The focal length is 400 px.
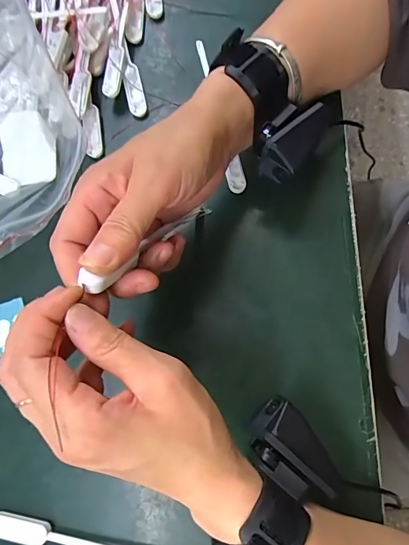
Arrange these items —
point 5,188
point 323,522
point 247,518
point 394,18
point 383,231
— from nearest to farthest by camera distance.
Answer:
point 247,518 < point 323,522 < point 394,18 < point 5,188 < point 383,231

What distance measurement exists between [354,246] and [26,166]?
0.271 m

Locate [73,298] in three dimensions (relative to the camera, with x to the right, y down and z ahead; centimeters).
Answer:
(-6.4, 1.4, 20.9)

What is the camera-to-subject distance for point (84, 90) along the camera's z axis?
0.352 m

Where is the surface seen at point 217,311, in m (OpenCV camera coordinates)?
(0.013, 0.032, 0.324)

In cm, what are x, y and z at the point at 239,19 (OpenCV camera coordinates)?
(3.4, -22.9, 37.3)

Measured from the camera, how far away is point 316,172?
328mm

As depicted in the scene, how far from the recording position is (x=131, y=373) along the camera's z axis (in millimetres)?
199

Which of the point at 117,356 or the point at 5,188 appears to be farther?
the point at 5,188

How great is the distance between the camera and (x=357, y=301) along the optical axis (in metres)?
0.307

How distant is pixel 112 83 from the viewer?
0.350 meters

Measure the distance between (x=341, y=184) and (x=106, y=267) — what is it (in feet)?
0.696

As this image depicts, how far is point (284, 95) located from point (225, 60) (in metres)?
0.047

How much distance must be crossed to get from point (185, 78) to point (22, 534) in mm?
377

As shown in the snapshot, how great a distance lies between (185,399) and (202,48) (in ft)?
1.007

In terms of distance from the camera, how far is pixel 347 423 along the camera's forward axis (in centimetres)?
28.9

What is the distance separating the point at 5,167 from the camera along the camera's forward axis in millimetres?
345

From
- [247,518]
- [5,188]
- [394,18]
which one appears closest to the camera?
[247,518]

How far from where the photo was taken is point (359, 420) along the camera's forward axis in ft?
0.943

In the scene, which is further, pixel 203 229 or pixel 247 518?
pixel 203 229

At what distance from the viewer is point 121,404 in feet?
0.632

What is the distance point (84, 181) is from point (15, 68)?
188 mm

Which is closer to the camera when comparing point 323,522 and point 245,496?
point 245,496
